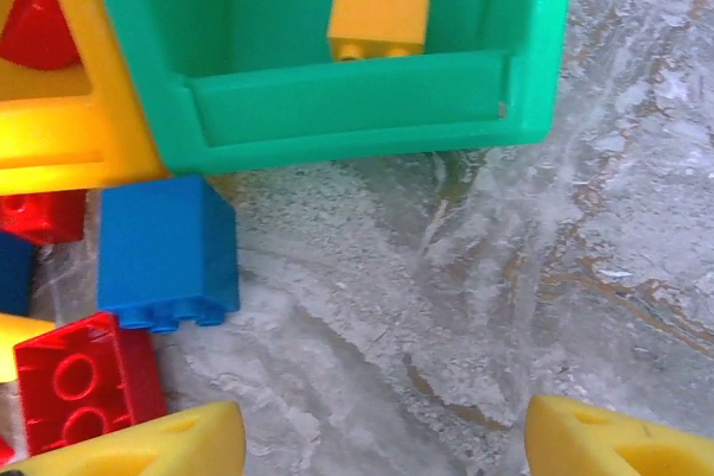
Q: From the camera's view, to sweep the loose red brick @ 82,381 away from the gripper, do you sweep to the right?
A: no
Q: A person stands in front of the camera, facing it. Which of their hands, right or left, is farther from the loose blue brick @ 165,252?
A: left
